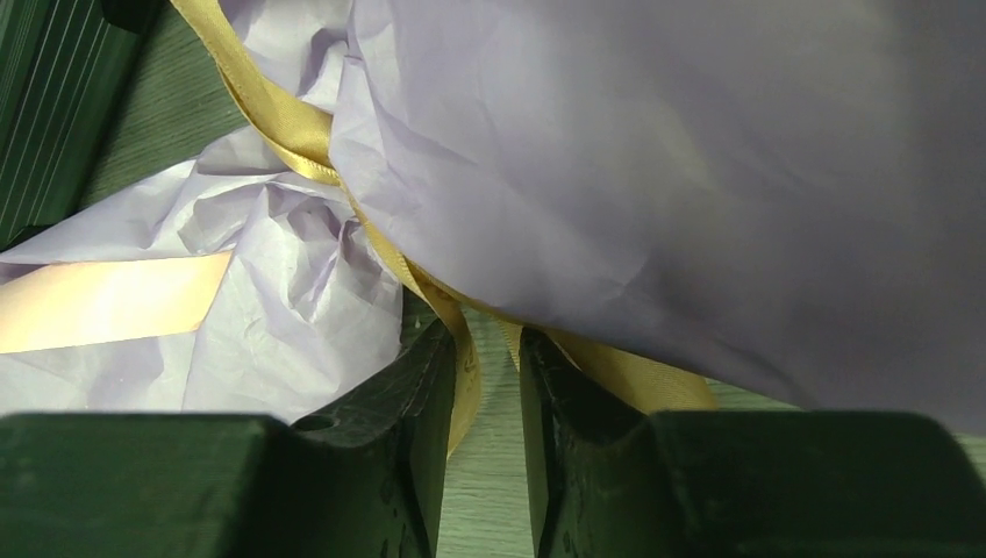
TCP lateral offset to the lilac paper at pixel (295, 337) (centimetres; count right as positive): -5
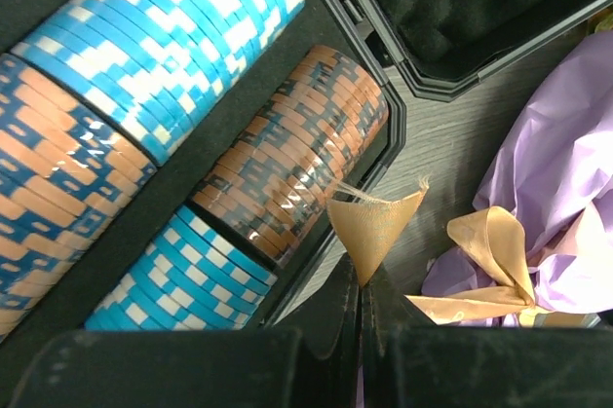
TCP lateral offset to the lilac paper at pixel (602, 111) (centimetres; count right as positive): +16
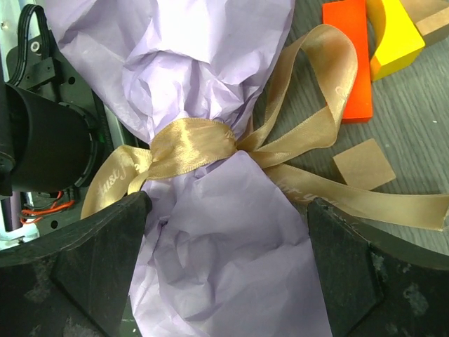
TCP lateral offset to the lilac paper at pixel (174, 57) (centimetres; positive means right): -2
